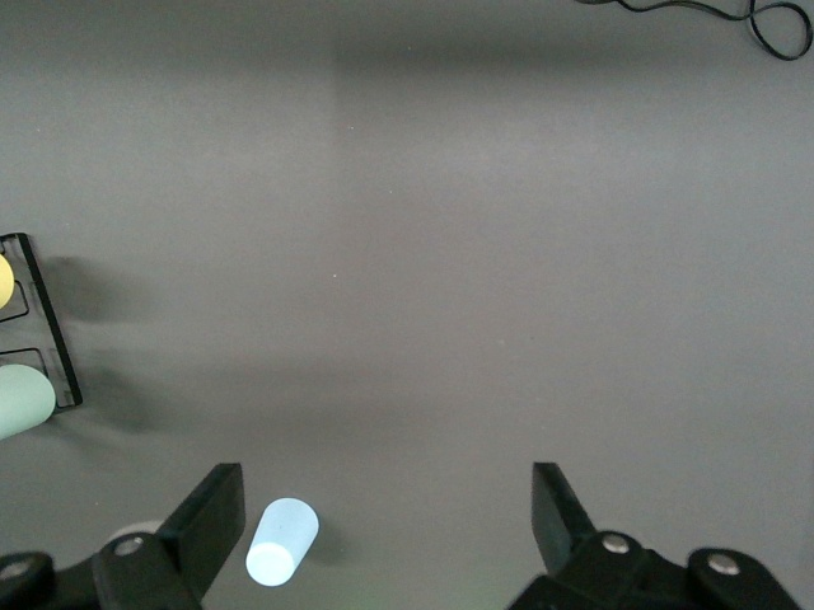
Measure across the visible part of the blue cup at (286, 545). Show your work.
True size ~ 6.8 cm
Opposite edges: (256, 530), (306, 555)
Size in the image = sqrt((306 - 256)**2 + (555 - 530)**2) = 56 px
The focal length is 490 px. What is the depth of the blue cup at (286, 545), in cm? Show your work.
Distance = focal length * true size / size in the image = 490 * 6.8 / 56 = 59.5 cm
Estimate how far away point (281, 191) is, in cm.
57.7
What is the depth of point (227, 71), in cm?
55.6
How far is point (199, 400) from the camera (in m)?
0.63
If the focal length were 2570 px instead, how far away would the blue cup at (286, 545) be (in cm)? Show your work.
Distance = focal length * true size / size in the image = 2570 * 6.8 / 56 = 312.1 cm
